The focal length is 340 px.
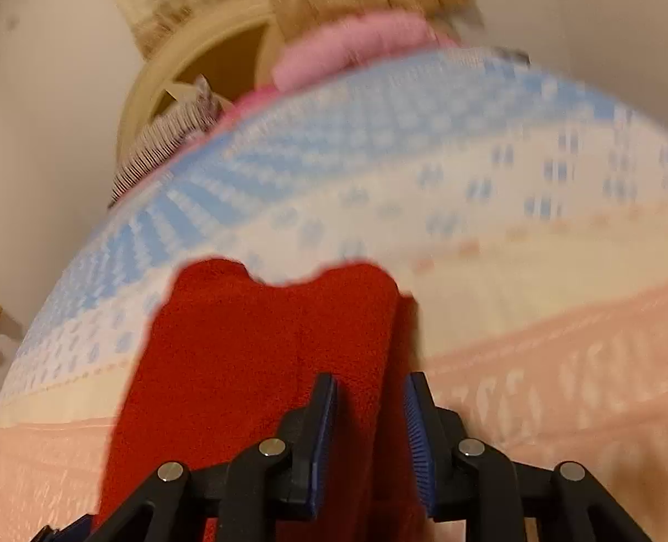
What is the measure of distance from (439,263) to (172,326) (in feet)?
0.629

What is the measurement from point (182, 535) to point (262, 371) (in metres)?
0.119

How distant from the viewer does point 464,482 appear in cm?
6.2

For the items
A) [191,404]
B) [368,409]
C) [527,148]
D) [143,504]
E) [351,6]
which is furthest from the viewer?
[351,6]

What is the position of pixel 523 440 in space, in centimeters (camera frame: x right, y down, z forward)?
(8.2, 7.4, 11.8)

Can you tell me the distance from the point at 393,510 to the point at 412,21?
1.197 m

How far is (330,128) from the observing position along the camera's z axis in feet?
1.744

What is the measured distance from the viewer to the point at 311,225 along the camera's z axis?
312 mm

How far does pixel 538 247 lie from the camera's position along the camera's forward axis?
18.7 centimetres

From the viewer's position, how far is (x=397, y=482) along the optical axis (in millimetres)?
120

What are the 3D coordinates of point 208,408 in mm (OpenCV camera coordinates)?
(-69, 73, 165)

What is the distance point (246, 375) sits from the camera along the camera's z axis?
0.171 meters

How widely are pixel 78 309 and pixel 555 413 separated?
737 millimetres

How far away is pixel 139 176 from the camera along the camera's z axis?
1367mm

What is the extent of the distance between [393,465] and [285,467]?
74mm

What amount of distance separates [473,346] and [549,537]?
0.404ft

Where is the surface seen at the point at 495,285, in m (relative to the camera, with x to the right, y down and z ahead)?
(0.093, 0.008, 0.182)

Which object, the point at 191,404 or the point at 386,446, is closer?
the point at 386,446

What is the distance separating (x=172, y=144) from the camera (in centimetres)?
131.2

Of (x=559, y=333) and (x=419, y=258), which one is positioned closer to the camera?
(x=559, y=333)

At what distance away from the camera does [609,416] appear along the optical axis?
102mm

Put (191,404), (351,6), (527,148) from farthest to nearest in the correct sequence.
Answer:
(351,6) → (527,148) → (191,404)

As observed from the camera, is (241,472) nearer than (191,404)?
Yes
